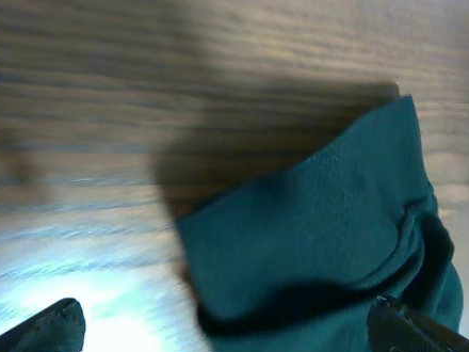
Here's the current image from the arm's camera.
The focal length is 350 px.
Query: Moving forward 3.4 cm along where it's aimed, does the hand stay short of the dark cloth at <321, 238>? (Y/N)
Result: Y
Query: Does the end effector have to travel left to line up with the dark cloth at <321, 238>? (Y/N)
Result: N
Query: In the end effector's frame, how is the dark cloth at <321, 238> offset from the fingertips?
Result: 5.0 cm to the right, 2.9 cm down and 8.2 cm forward
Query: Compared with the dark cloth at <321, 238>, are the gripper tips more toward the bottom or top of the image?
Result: bottom
